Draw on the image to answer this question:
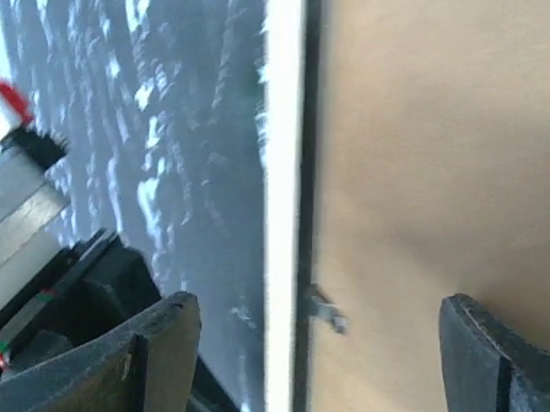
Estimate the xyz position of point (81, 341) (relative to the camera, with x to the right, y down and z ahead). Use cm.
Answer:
(-7.0, 5.0, 23.8)

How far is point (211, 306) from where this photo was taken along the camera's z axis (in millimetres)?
307

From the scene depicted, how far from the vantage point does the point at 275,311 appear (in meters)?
0.230

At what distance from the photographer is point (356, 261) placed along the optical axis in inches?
7.56

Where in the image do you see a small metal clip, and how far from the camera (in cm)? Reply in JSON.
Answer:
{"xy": [321, 308], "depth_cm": 21.1}

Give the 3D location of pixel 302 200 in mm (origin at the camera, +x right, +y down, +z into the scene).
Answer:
(9, -1, 198)

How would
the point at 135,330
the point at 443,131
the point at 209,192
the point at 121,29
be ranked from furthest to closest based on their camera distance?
1. the point at 121,29
2. the point at 209,192
3. the point at 443,131
4. the point at 135,330

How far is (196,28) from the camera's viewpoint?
0.831 ft

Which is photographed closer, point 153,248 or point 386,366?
point 386,366

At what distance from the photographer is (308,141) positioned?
0.615 feet

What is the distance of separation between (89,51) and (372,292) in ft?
0.797

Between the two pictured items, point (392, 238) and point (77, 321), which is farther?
point (77, 321)

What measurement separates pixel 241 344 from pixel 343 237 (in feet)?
0.373

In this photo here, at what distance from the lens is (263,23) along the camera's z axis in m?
0.213

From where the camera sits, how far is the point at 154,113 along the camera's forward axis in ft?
1.013

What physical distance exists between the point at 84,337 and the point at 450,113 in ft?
0.529

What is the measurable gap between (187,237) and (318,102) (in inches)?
5.72

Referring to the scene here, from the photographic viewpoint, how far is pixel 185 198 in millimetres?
302
